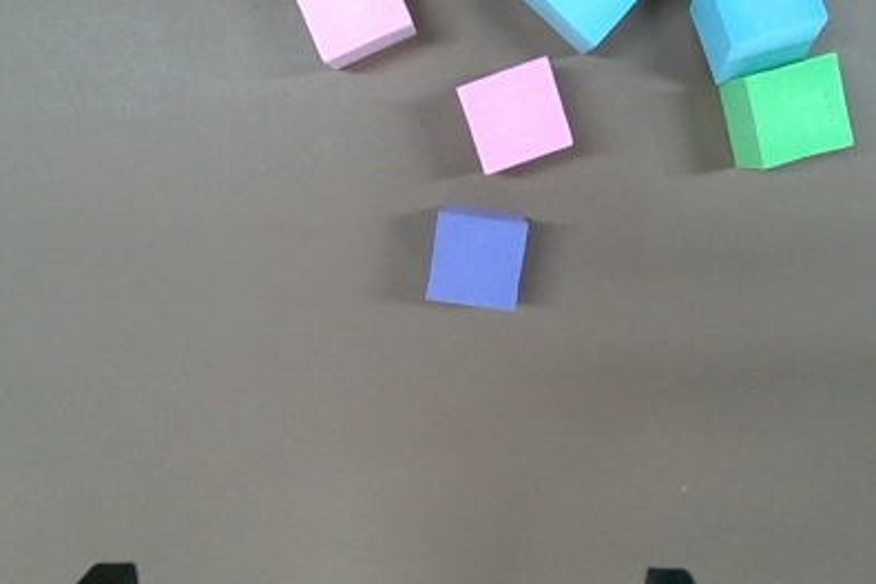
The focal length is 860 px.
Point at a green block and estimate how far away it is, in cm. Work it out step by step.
Pixel: (784, 111)
Endpoints: (729, 128), (843, 100)
Span in pixels = √((843 - 729)² + (128 - 100)²) = 117 px
Real span ≈ 7.3 cm
Depth = focal length × real span / span in pixels = 860 × 7.3 / 117 = 53.7 cm
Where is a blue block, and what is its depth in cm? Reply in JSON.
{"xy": [759, 12], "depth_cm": 53.9}
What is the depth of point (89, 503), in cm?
68.0
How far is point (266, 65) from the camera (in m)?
0.61
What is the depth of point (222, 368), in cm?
65.7
